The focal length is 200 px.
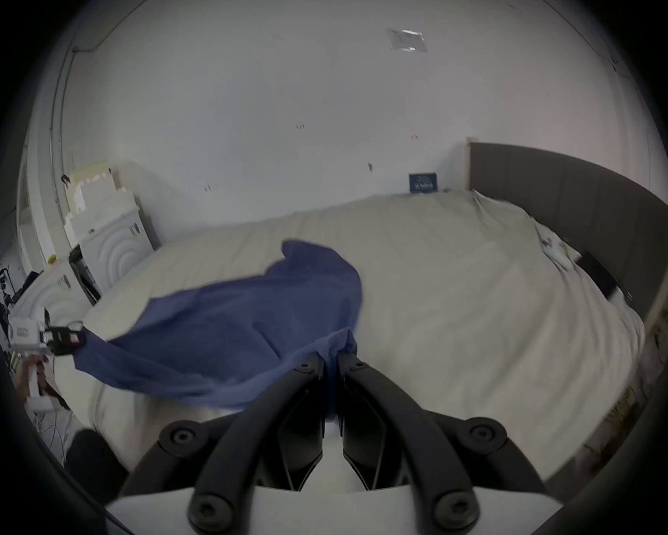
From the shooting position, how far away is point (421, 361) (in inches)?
10.20

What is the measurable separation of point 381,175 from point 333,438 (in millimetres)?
1150

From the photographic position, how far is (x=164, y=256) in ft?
2.79

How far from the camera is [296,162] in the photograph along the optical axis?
1.00 meters

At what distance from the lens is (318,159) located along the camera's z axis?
3.274 feet

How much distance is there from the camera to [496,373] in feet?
0.67

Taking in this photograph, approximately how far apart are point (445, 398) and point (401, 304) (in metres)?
0.19

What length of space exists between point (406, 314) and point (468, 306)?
12.3 centimetres

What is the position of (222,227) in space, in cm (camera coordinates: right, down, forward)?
(-67.5, -24.1, 109.6)

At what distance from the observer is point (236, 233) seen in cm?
90.6

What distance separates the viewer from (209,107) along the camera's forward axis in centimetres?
78.8

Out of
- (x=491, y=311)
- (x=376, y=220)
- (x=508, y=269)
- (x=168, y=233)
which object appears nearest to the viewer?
(x=491, y=311)

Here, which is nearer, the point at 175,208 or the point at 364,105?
the point at 364,105

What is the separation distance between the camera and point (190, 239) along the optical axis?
100.7 centimetres

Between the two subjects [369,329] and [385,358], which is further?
[369,329]

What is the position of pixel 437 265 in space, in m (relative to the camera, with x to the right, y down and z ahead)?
(0.243, -0.005, 0.437)

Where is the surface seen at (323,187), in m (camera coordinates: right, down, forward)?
(-0.061, -0.449, 1.078)

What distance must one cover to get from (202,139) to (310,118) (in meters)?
0.67

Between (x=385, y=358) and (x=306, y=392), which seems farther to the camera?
(x=385, y=358)

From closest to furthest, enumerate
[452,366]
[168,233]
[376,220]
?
[452,366] < [376,220] < [168,233]

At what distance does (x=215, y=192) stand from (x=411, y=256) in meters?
1.18

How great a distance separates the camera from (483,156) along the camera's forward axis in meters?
0.75

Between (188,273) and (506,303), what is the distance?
920 mm
